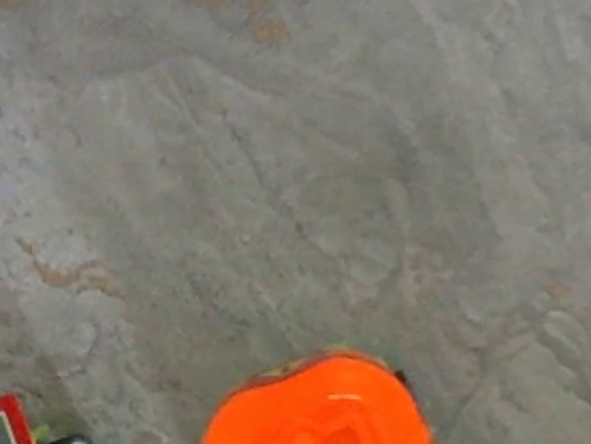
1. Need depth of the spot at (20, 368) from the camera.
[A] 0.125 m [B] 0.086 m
A
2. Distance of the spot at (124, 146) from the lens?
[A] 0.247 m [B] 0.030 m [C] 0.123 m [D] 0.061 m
C
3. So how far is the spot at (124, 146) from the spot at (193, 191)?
0.012 m
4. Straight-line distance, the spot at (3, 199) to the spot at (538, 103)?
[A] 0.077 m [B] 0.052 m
A
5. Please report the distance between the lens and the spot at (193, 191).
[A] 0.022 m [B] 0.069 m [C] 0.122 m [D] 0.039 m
C
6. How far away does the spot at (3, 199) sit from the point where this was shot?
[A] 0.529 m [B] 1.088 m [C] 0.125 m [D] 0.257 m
C
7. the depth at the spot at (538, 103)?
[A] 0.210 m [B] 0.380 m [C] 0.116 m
C
